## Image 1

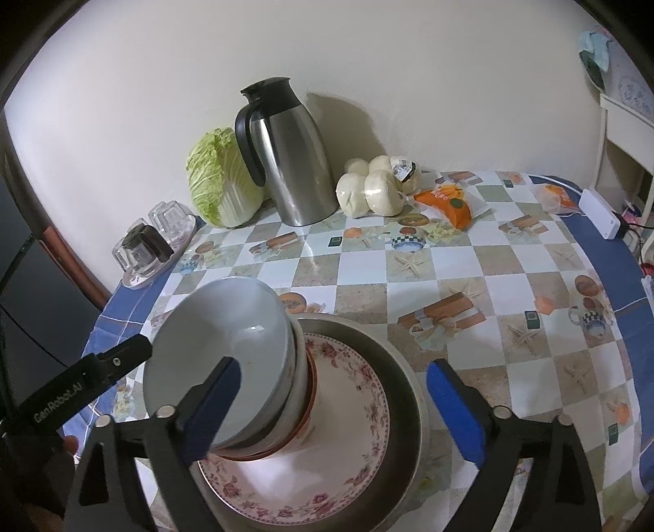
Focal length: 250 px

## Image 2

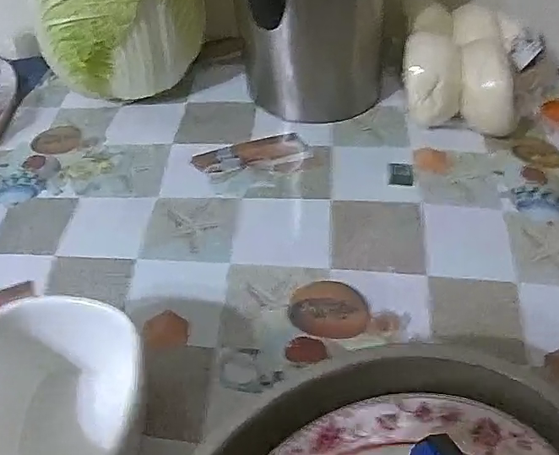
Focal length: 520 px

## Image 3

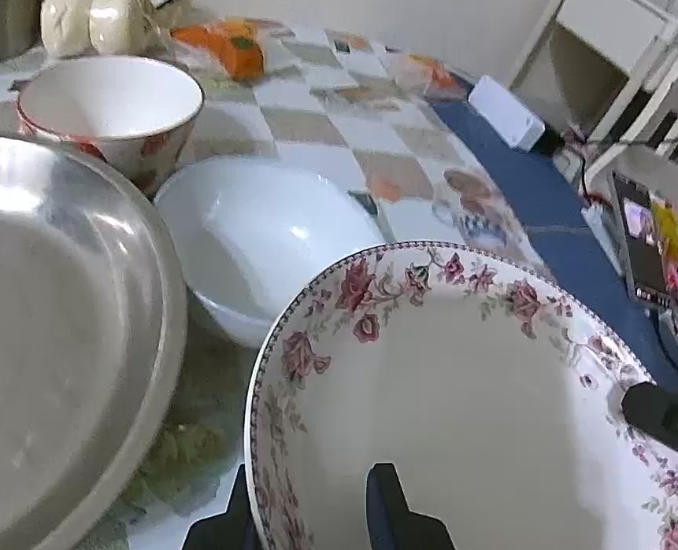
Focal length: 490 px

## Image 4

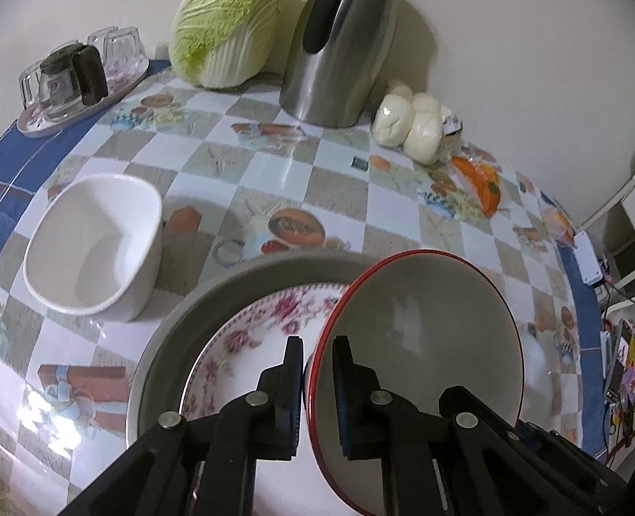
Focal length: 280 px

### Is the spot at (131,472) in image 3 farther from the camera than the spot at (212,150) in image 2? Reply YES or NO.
NO

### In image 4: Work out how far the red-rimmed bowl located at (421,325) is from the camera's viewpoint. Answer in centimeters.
14.5

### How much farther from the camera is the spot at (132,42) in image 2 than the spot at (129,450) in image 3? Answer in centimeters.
27.8

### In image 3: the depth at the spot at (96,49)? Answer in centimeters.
39.5

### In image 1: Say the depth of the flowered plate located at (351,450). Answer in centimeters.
17.4

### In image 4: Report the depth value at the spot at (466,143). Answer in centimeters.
46.0

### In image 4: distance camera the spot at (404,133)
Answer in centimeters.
33.9

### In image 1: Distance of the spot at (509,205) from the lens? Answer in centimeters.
36.7

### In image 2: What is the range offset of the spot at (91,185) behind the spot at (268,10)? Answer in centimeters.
8.7

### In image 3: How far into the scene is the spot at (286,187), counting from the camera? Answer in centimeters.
26.7

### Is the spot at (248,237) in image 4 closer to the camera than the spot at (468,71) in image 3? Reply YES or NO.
YES

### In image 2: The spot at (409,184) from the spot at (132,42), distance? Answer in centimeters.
25.0

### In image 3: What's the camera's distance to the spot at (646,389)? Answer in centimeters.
16.3

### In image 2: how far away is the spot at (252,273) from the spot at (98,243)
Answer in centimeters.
12.1

